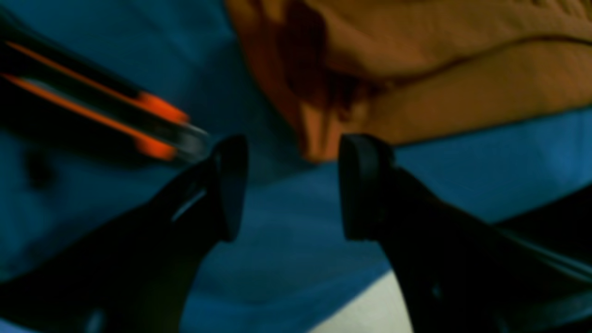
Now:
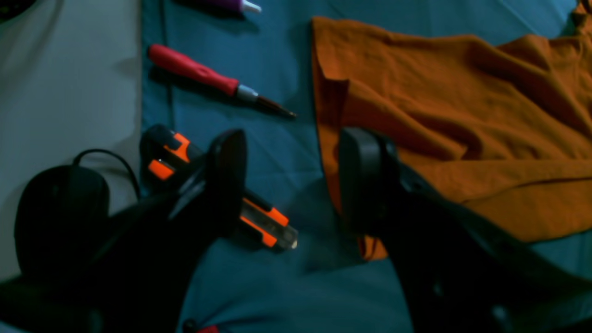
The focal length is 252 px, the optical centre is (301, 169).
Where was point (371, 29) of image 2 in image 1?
out of view
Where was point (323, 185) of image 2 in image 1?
[237, 53]
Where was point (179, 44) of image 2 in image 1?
out of view
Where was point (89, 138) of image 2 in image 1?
out of view
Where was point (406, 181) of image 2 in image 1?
on the gripper
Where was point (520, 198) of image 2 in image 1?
[518, 61]
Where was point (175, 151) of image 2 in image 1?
out of view
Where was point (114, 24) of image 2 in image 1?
out of view
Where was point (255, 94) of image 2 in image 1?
out of view
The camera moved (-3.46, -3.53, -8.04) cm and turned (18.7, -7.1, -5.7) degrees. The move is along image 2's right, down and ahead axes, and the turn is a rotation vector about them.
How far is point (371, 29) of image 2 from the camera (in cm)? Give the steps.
Same point in image 1: out of view, so can't triangulate
Estimated depth ≈ 26.8 cm
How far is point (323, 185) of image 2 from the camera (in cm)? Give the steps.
Same point in image 1: (237, 53)
Lens distortion: small
Without the rotation = (237, 53) rotated by (-18.7, 7.1, 5.7) degrees = (280, 140)
Shift in y = 140 − 185 = -45 px
Pixels from centre = 140 − 169 = -29 px
Depth = (focal length × move down − pixels from centre × move ahead) ÷ shift = (252 × (-3.53) − (-29) × (-8.04)) ÷ (-45) = (-889.56 − 233.16) ÷ (-45) = -1122.72 ÷ (-45) = 24.9 cm
